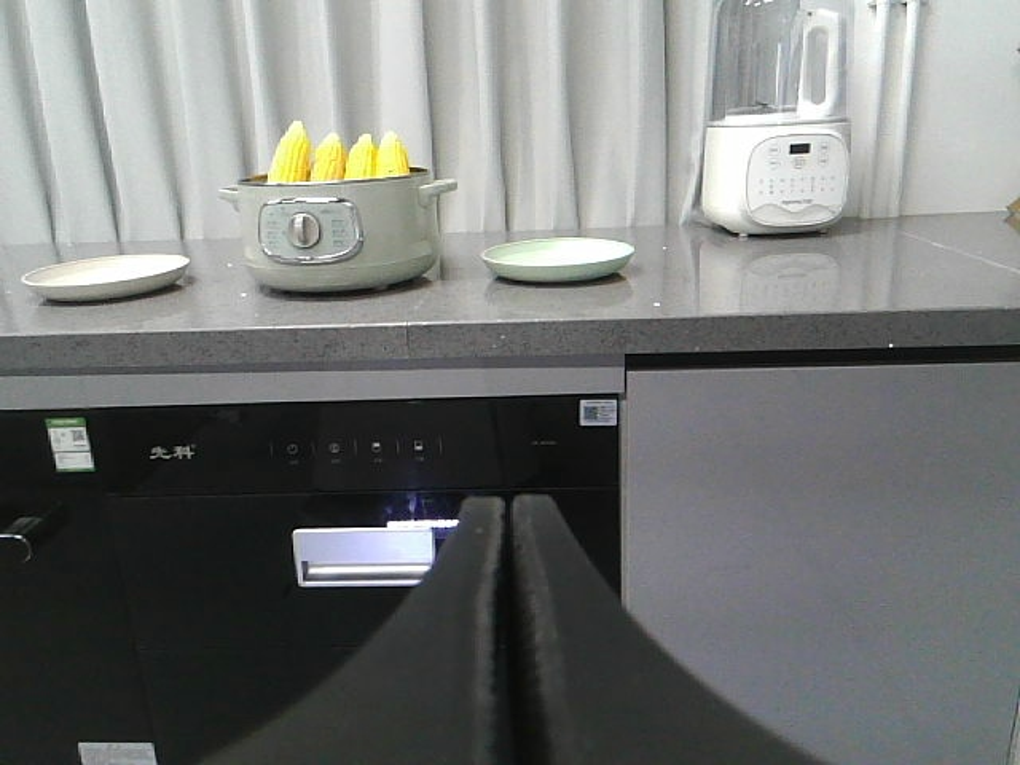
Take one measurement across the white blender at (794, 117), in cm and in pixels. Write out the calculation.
Real size ≈ 22.2 cm
Edges: (710, 117), (847, 117)
Apparent size = 847 − 710 = 137 px
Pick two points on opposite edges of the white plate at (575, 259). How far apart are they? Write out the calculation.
Real size ≈ 19.8 cm
Edges: (483, 259), (628, 259)
Apparent size = 628 − 483 = 145 px
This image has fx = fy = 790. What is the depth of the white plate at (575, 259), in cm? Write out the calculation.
Depth = focal length × real size / apparent size = 790 × 19.8 / 145 = 107.9 cm
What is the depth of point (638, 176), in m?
1.37
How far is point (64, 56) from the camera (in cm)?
137.0
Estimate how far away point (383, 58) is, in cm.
134.0
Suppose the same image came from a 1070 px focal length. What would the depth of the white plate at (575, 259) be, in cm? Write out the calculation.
Depth = focal length × real size / apparent size = 1070 × 19.8 / 145 = 146.1 cm
